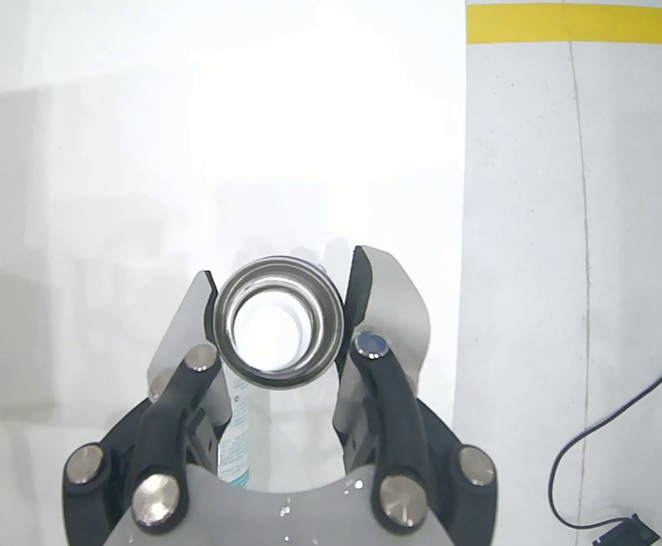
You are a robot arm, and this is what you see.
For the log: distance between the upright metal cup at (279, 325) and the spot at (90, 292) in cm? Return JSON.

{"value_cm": 17.5}

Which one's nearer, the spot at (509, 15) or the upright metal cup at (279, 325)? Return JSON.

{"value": "upright metal cup at (279, 325)"}

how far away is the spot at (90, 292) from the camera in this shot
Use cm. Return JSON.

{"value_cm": 20.0}

